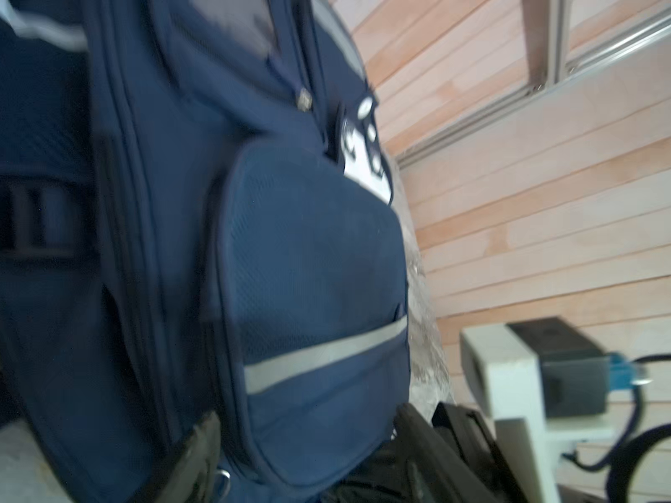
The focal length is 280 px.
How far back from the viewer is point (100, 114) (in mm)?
100

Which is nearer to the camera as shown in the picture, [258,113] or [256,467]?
[256,467]

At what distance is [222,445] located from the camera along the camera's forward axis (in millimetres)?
109

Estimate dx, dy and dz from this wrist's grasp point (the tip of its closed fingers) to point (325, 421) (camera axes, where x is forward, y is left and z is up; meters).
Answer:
(0.051, -0.005, -0.028)

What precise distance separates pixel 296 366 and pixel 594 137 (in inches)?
33.72

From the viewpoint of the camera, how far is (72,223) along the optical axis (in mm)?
115

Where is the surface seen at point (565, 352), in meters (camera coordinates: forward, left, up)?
(0.119, -0.089, -0.037)

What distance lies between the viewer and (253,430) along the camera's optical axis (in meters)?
0.11

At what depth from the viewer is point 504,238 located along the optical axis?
2.464ft

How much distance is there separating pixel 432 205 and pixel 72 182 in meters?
0.84

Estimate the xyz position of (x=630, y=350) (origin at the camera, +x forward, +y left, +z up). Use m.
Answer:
(0.612, -0.575, -0.182)

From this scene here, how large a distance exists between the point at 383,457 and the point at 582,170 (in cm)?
79.2

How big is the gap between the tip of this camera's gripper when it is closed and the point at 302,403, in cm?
4.2

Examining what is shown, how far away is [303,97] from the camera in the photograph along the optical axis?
0.20 m

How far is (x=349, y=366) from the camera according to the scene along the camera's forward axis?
168mm

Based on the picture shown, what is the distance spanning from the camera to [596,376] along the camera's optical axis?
0.383 feet

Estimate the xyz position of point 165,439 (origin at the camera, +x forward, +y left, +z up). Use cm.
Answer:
(10.7, 7.0, -7.2)

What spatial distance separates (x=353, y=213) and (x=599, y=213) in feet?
2.36

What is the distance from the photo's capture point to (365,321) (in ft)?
0.64

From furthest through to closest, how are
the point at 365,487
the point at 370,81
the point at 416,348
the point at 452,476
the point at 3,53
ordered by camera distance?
the point at 370,81, the point at 416,348, the point at 365,487, the point at 3,53, the point at 452,476

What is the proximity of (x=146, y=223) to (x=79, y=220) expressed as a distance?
4.3 centimetres

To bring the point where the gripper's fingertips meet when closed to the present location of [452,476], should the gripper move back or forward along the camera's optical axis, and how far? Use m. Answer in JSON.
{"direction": "back", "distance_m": 0.027}

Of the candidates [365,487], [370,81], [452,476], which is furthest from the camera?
[370,81]

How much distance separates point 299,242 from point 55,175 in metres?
0.11

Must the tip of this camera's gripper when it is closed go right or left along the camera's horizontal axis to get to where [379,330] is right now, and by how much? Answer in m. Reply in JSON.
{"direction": "right", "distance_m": 0.041}

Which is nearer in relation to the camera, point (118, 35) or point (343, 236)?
point (118, 35)

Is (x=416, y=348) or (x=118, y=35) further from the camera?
(x=416, y=348)
